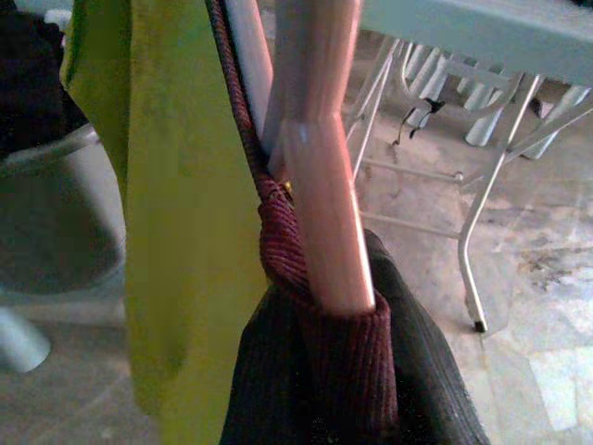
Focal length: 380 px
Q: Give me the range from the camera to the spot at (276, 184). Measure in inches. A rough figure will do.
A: 3 in
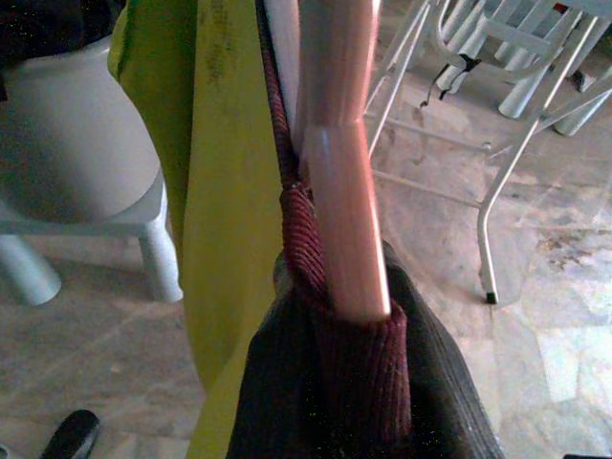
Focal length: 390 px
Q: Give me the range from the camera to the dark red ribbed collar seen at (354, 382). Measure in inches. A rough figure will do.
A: 2 in
